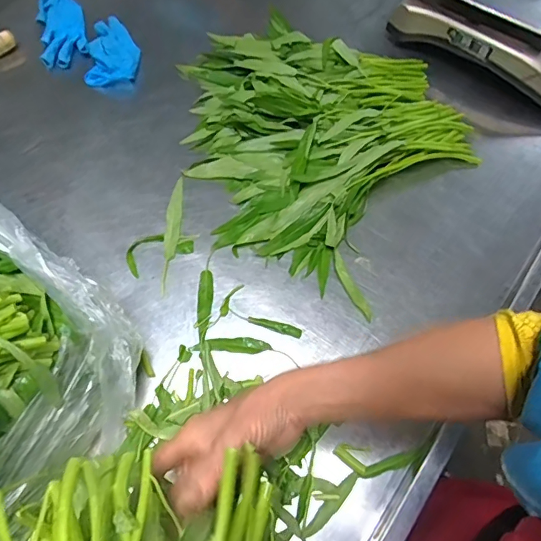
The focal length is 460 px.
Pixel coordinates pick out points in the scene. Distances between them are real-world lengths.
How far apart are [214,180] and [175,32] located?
310 millimetres

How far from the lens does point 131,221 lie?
2.117 feet

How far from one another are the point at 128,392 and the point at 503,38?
73.4cm

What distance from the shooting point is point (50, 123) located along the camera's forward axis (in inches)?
27.73

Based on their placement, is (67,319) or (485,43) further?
(485,43)

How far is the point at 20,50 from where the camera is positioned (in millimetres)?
777

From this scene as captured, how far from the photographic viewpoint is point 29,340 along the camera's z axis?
379 millimetres

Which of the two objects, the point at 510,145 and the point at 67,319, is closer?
the point at 67,319

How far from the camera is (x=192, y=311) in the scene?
23.20 inches

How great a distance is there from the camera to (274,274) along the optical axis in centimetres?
61.5

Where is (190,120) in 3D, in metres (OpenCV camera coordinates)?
(-0.125, -0.236, 0.722)

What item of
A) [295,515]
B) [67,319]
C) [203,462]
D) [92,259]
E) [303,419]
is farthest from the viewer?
[92,259]

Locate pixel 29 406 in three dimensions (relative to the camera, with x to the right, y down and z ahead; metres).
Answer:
(-0.206, 0.116, 0.395)

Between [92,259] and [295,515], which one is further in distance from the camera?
[92,259]

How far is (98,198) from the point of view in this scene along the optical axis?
0.659m

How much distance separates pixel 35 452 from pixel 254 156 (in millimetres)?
452

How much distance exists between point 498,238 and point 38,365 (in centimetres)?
61.1

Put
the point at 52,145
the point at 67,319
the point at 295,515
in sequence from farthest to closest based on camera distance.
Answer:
1. the point at 52,145
2. the point at 295,515
3. the point at 67,319

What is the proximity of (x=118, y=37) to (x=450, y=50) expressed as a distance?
549mm

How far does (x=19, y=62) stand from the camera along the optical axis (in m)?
0.770

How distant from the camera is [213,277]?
2.017 feet

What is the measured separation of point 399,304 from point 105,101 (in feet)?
1.802

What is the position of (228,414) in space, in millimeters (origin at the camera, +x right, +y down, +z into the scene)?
(-32, 111, 360)
